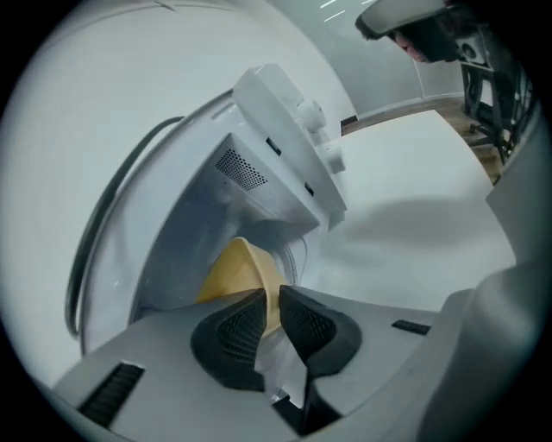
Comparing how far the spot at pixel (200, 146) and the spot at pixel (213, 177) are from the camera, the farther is the spot at pixel (213, 177).
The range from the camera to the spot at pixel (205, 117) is 9 centimetres.
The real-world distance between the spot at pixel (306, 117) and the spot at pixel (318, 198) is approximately 12 centimetres.
